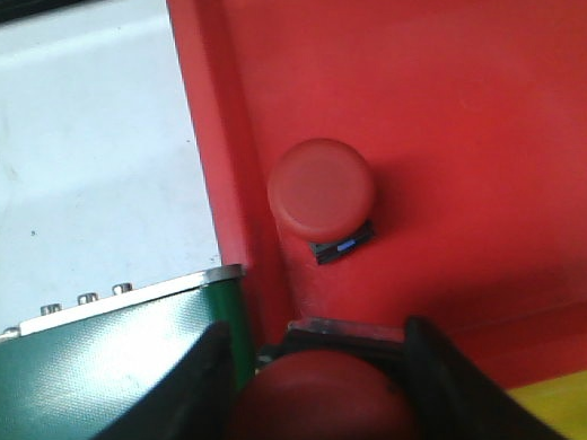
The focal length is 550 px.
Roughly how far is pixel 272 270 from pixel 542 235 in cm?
12.8

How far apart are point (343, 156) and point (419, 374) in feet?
0.358

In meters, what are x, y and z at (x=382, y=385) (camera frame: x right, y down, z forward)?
(0.016, 0.030, 0.101)

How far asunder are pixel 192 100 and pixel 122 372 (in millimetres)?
123

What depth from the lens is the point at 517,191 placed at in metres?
0.264

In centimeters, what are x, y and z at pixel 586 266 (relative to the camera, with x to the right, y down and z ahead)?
(13.5, 2.2, 25.3)

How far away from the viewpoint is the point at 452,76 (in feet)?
0.916

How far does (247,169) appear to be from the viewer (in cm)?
26.1

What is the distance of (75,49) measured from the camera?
30.4 centimetres

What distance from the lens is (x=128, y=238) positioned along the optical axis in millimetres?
280

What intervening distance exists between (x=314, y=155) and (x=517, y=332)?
0.396ft

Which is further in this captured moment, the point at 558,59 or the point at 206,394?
the point at 558,59

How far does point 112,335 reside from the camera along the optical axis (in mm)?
204

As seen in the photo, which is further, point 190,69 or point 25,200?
point 25,200

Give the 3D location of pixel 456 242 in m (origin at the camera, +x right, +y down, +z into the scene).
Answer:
(0.078, 0.011, 0.263)

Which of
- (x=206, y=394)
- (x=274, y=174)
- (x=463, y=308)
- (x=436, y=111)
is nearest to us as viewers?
(x=206, y=394)

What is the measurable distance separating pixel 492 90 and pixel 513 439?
0.772 ft

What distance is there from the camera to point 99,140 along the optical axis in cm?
29.2

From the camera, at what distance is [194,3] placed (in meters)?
0.267

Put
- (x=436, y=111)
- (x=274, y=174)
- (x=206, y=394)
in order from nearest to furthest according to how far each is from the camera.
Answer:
(x=206, y=394) → (x=274, y=174) → (x=436, y=111)

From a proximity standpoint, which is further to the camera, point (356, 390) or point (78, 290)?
point (78, 290)

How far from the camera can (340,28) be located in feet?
0.948

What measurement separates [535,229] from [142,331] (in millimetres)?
181
